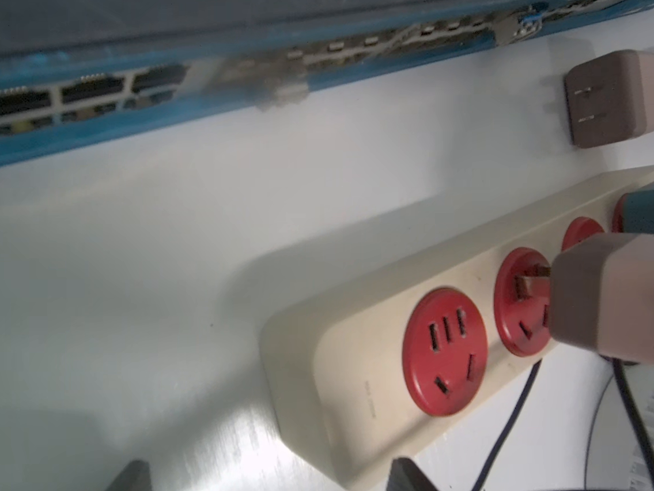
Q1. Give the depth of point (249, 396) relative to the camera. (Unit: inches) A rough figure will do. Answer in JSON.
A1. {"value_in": 5}

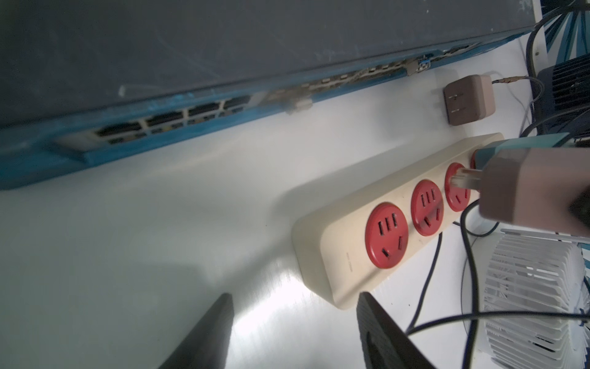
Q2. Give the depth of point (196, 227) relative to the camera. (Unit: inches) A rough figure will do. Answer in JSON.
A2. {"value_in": 4}

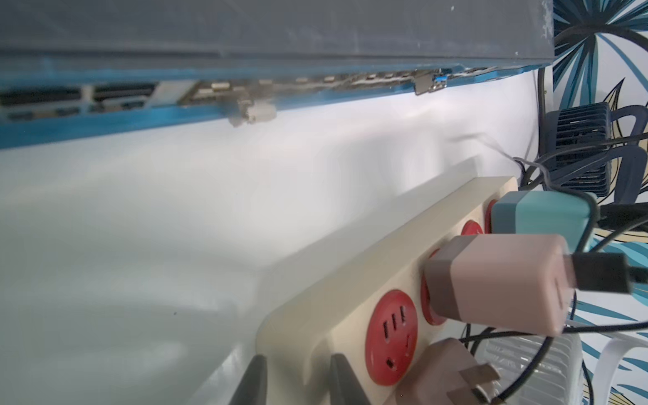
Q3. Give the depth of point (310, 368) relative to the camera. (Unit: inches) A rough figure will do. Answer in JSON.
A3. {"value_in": 4}

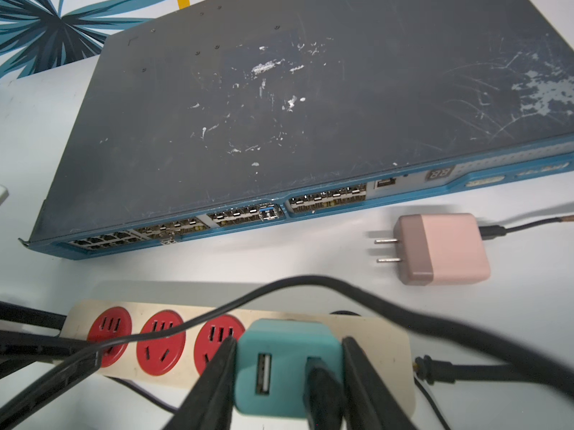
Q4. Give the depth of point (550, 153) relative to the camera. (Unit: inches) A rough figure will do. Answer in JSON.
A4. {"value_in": 6}

